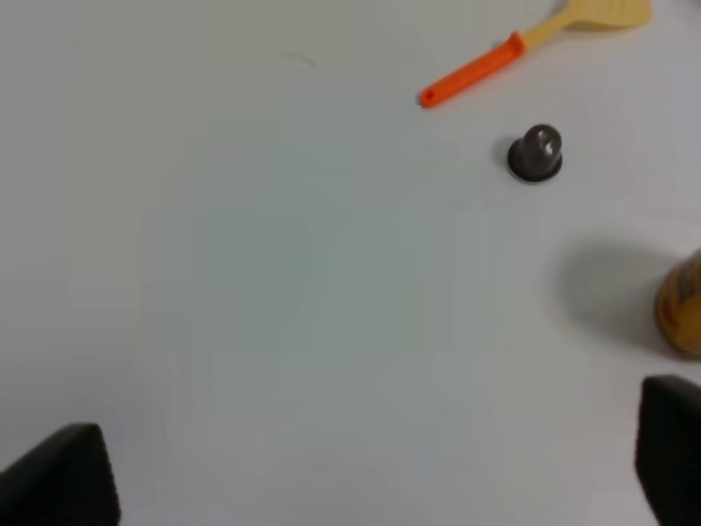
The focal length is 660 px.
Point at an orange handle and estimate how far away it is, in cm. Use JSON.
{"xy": [490, 63], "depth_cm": 46.4}
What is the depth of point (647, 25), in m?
0.481
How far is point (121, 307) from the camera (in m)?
0.426
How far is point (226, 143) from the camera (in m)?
0.468
